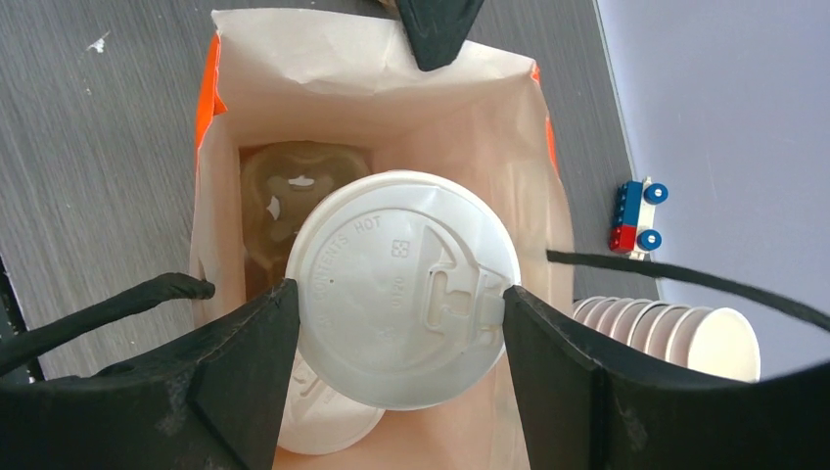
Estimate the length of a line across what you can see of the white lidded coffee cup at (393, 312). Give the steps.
Real size: about 8.4 cm
Endpoints: (370, 406), (429, 174)
Size in the image = sqrt((429 - 370)^2 + (406 - 174)^2) = 239 px
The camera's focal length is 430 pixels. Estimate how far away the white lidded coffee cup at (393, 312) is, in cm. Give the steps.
Depth = focal length * real size / size in the image = 430 * 8.4 / 239 = 15.1 cm
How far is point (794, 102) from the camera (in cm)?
46.5
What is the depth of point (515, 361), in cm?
13.0
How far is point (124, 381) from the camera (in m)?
0.061
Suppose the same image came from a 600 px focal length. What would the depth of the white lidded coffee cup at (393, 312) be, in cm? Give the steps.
Depth = focal length * real size / size in the image = 600 * 8.4 / 239 = 21.1 cm
